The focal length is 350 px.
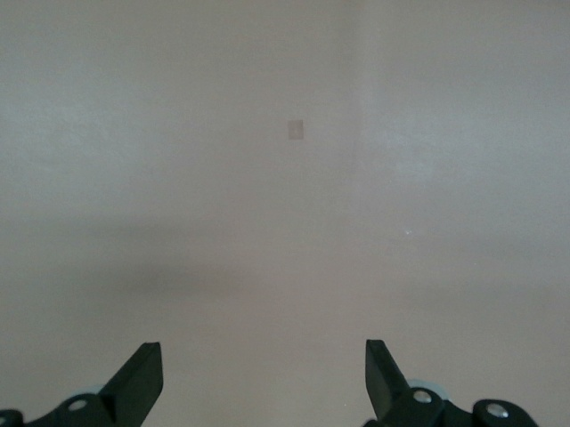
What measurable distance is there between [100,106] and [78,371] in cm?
44.0

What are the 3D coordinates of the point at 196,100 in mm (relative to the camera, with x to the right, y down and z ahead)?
(-141, -180, 531)

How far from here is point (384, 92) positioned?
0.536 m

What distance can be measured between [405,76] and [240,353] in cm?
52.3

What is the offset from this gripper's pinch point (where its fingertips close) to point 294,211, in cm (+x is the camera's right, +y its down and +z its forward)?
(2.1, -7.2, 39.1)

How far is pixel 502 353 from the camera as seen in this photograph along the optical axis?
59.4cm

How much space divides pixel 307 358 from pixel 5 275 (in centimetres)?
51.3

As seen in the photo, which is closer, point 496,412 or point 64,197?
point 496,412

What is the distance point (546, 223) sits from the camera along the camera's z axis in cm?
56.8

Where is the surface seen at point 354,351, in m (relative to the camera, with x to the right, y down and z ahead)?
(0.115, 0.230, 0.587)

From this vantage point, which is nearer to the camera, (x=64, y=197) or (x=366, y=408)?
(x=64, y=197)

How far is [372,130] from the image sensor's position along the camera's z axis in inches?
21.38

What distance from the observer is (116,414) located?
4.46 inches

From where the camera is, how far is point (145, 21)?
0.515m

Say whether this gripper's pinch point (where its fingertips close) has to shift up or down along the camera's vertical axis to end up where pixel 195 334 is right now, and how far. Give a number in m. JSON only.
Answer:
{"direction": "down", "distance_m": 0.135}

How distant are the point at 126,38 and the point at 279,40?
23.2 centimetres

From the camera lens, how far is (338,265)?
0.568 meters

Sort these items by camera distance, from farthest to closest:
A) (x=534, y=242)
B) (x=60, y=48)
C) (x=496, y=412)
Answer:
(x=534, y=242)
(x=60, y=48)
(x=496, y=412)

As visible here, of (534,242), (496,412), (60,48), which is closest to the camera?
(496,412)

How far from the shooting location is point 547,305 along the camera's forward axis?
58.5 centimetres

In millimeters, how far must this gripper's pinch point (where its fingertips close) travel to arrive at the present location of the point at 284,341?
443

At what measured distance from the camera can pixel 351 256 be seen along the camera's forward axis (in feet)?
1.859

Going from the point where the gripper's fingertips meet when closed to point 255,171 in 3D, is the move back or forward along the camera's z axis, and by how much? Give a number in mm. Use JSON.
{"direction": "forward", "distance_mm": 382}

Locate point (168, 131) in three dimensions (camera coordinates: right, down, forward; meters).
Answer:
(-0.185, -0.134, 0.535)

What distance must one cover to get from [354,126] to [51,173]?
481 mm

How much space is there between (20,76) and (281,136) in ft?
1.335

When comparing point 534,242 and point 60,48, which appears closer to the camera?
point 60,48
